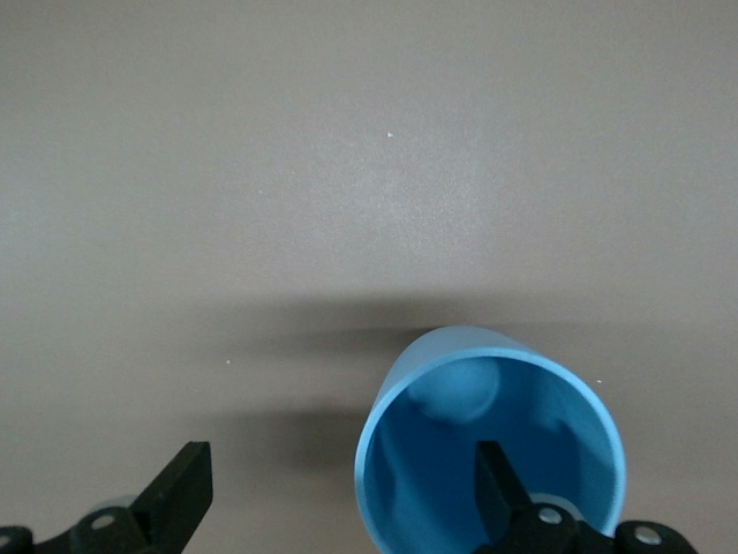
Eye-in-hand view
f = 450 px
The straight-line distance between the gripper tips and the blue cup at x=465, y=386 is 0.095 m.
